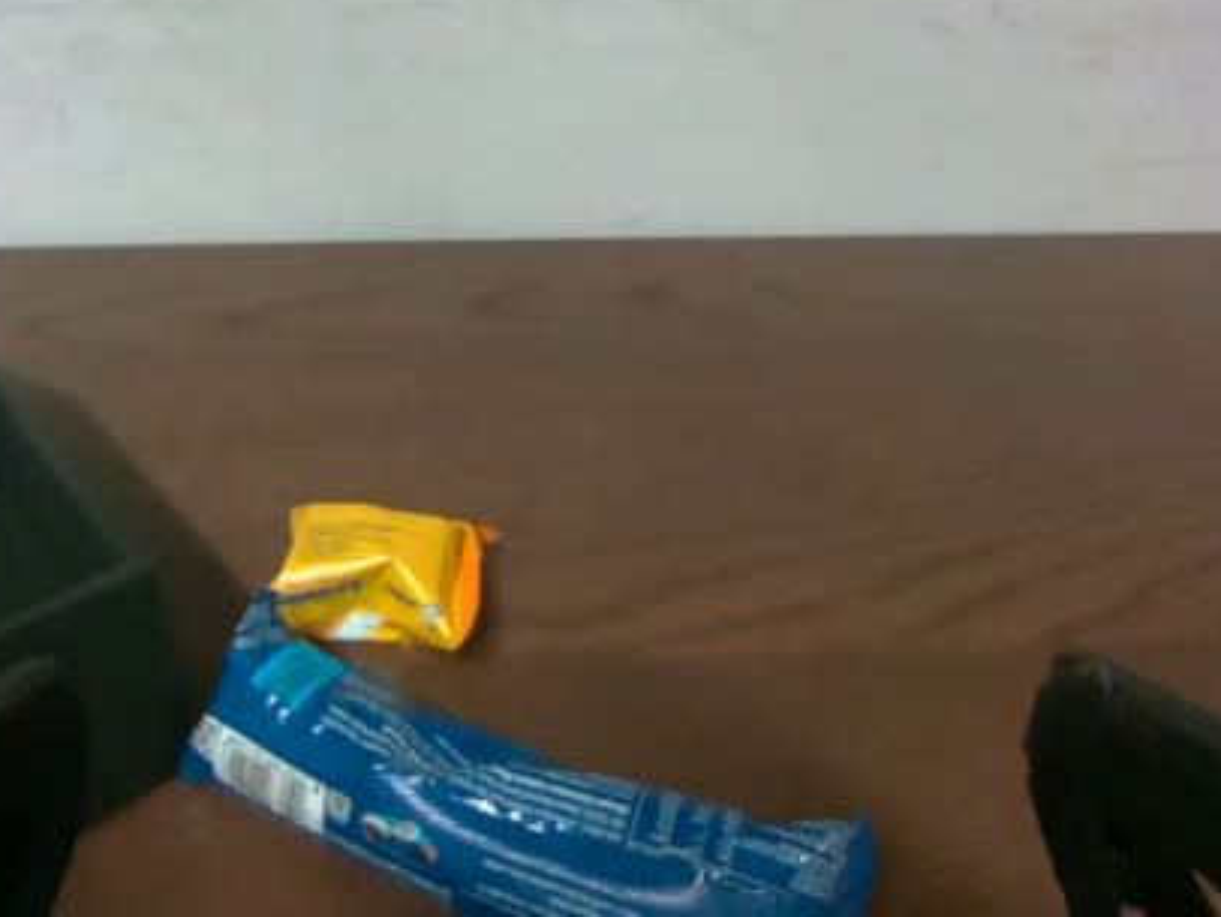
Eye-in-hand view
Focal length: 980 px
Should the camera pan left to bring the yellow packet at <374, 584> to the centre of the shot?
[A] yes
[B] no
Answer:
[A]
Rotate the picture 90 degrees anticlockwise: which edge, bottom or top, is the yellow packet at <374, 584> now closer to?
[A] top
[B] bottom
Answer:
[B]
